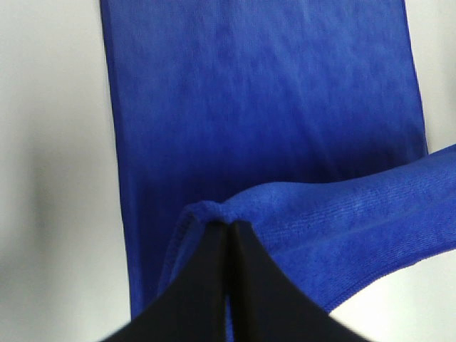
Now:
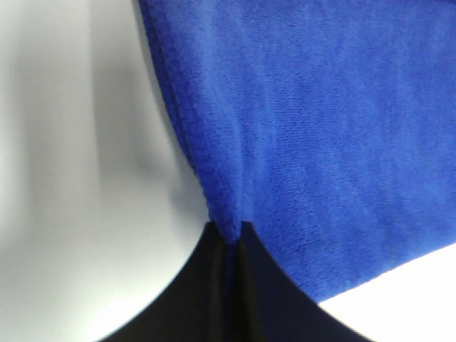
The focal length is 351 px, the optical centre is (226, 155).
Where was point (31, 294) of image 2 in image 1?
[77, 275]
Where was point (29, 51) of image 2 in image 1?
[81, 131]
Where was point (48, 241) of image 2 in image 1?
[88, 242]
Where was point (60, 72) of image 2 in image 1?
[98, 141]
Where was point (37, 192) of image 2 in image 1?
[83, 211]
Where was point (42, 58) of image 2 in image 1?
[88, 134]
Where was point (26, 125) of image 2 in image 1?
[78, 171]
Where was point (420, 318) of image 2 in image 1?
[351, 313]
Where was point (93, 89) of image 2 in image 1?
[116, 150]
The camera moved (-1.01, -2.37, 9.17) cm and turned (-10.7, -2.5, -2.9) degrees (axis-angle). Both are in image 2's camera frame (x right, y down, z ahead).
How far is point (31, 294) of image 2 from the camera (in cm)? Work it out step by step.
Same point in image 1: (77, 275)
Lens distortion: small
Without the rotation = (77, 275) rotated by (10.7, 2.5, 2.9) degrees = (97, 197)
Parallax in y = 197 - 294 = -97 px
Pixels from centre = 197 - 155 = 42 px
Depth = (focal length * move down - pixels from centre * move ahead) / parallax = (351 * (-2.37) - 42 * 9.17) / (-97) = (-831.87 - 385.14) / (-97) = -1217.01 / (-97) = 12.5 cm
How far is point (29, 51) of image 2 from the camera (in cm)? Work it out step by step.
Same point in image 1: (81, 131)
Lens distortion: small
Without the rotation = (81, 131) rotated by (10.7, 2.5, 2.9) degrees = (97, 57)
Parallax in x = 97 - 29 = 68 px
Pixels from centre = 97 - 226 = -129 px
Depth = (focal length * move right - pixels from centre * move ahead) / parallax = (351 * (-1.01) - (-129) * 9.17) / 68 = (-354.51 - (-1182.93)) / 68 = 828.42 / 68 = 12.2 cm
